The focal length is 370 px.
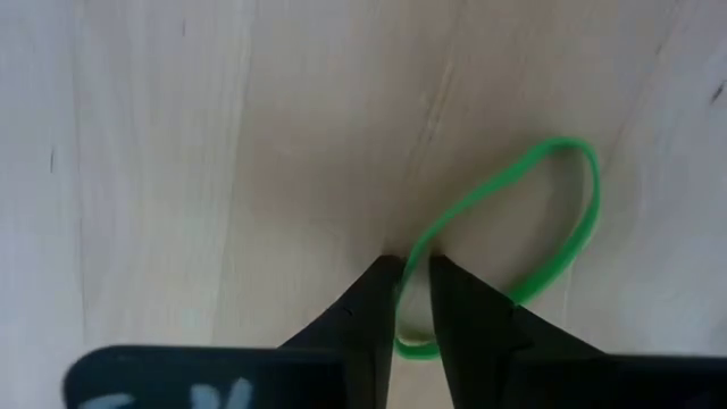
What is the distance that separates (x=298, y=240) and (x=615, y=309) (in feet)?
0.29

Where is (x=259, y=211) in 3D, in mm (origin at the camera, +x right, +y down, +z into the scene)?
(-29, 1, 101)

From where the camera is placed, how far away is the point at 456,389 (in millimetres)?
82

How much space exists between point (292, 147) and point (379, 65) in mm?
29

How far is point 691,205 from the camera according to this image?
3.37 inches

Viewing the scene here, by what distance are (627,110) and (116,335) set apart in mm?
164

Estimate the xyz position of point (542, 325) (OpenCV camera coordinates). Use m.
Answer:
(0.031, 0.021, 0.065)

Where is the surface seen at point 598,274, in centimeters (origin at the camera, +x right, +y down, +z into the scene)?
(6.0, 1.7, 9.5)

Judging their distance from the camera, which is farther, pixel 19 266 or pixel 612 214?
pixel 19 266

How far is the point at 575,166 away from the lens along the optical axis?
8.6 centimetres

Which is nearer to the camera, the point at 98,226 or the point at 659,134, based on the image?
the point at 659,134

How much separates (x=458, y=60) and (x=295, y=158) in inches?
1.77

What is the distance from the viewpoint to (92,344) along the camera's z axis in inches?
5.05

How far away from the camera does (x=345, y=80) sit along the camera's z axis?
85 mm

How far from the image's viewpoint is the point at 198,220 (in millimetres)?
104

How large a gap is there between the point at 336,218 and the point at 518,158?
0.156 feet

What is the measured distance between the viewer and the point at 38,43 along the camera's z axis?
92 millimetres

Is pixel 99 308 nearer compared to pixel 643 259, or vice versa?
pixel 643 259

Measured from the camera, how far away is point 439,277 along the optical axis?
3.61 inches

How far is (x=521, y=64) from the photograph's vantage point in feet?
0.26

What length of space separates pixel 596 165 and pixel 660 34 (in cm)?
2.8
